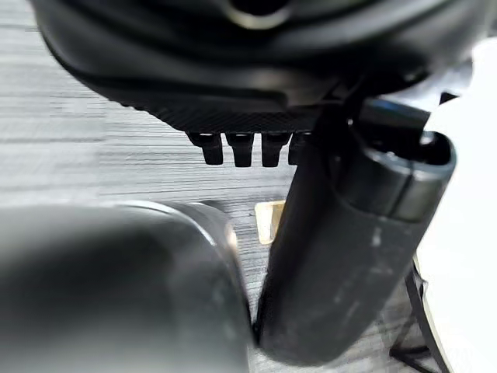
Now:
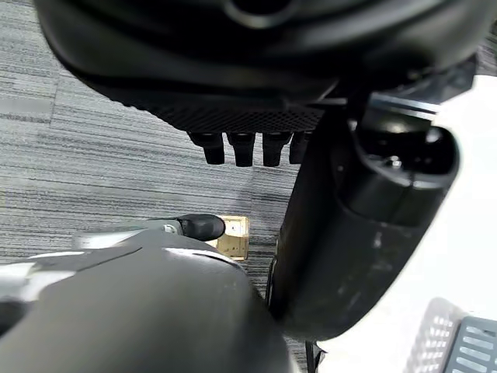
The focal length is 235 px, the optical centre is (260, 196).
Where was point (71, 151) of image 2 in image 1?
[129, 163]
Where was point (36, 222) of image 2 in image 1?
hidden
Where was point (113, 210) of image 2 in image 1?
hidden
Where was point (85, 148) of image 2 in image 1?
[140, 159]
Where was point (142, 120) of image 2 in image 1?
hidden
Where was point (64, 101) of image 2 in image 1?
[114, 118]
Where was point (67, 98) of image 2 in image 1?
[115, 115]
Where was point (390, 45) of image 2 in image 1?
on the gripper
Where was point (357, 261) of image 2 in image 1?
on the gripper
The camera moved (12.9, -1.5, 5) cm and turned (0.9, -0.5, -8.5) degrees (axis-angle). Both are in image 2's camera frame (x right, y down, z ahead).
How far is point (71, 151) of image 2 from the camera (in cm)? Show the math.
Same point in image 1: (129, 163)
Lens distortion: small
Without the rotation = (129, 163) rotated by (-0.9, 0.5, 8.5) degrees = (138, 148)
Disparity in x = 138 - 71 = 67 px
Pixels from centre = 138 - 260 = -122 px
Depth = (focal length * move right - pixels from centre * move ahead) / disparity = (235 * 12.9 - (-122) * 5) / 67 = (3031.5 - (-610)) / 67 = 3641.5 / 67 = 54.4 cm
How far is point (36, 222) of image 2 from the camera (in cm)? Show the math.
Same point in image 1: hidden, so can't triangulate
Depth by eye ~ 51.1 cm
